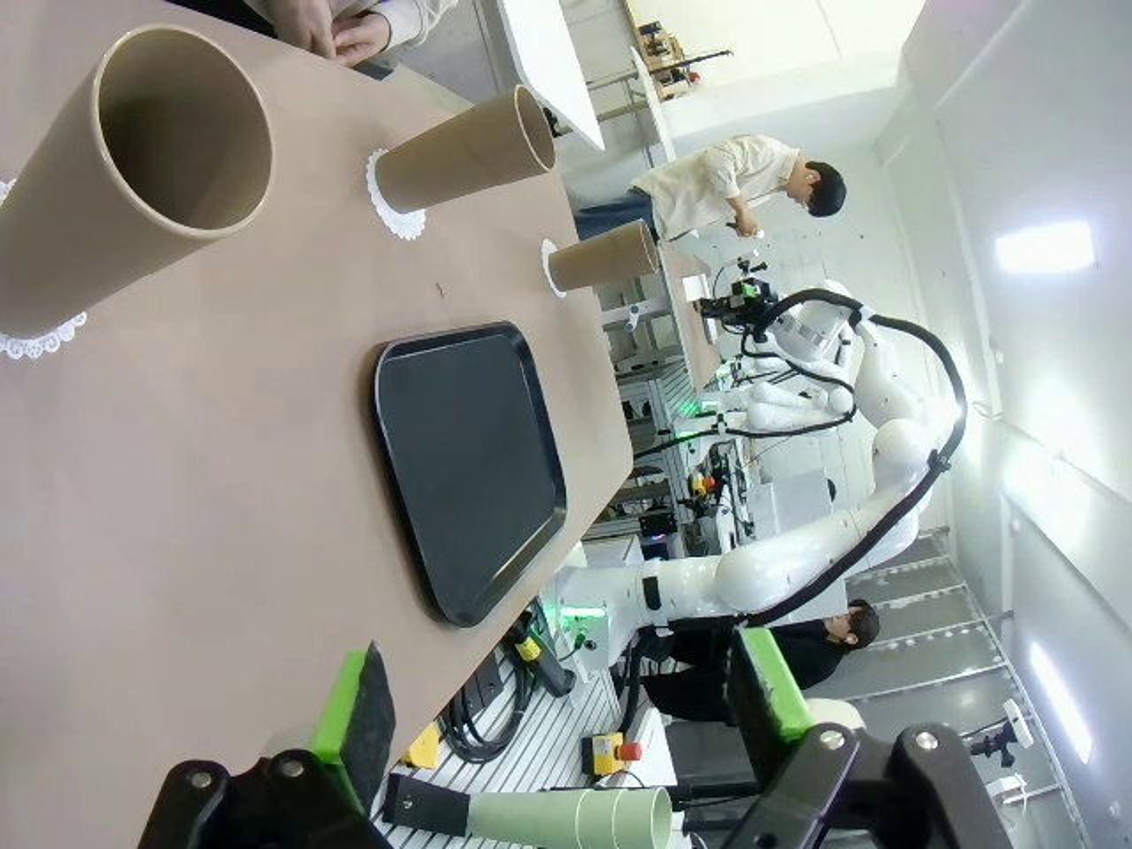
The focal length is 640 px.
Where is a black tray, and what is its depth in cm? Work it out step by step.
Location: (462, 420)
Opposite edges: (439, 334), (505, 591)
Size in the image = sqrt((505 - 439)^2 + (591 - 334)^2) = 265 px
Physical size: about 26.3 cm
Depth = focal length * physical size / size in the image = 640 * 26.3 / 265 = 63.5 cm
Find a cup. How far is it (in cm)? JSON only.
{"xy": [151, 167], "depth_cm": 22.7}
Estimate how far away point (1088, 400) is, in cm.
252.5
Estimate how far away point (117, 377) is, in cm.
28.9
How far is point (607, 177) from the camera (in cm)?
403.8
